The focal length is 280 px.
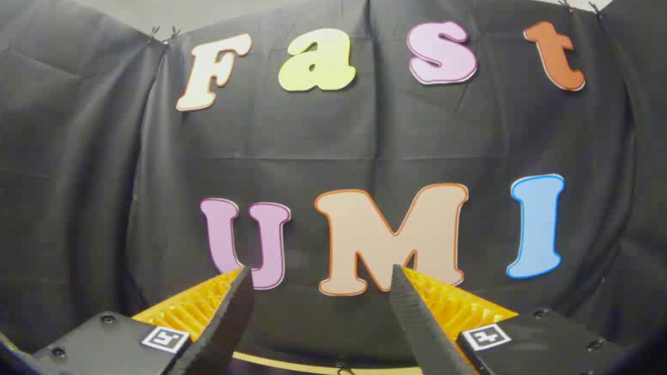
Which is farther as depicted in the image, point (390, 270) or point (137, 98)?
point (137, 98)

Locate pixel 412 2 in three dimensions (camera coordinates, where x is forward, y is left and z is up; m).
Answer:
(0.667, -0.256, 0.652)

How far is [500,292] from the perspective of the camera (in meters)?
0.570

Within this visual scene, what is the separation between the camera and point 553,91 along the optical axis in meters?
0.548

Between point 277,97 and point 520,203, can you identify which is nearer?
point 520,203

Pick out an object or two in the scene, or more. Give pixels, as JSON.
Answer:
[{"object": "black cloth wall", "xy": [33, 182]}]

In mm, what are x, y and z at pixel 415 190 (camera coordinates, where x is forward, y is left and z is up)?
(634, -191, -10)

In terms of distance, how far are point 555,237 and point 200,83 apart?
3.896 feet

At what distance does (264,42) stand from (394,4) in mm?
446

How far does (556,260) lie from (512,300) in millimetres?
165

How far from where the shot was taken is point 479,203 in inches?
23.54

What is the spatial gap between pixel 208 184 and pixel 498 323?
80.9 centimetres

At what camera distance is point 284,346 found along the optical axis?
69.9 centimetres

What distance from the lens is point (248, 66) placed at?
2.510 ft

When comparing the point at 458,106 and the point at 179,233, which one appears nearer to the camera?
the point at 458,106

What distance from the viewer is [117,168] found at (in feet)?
2.393

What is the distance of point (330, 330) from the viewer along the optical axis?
67.1 cm

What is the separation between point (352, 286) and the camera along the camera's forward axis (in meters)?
0.656
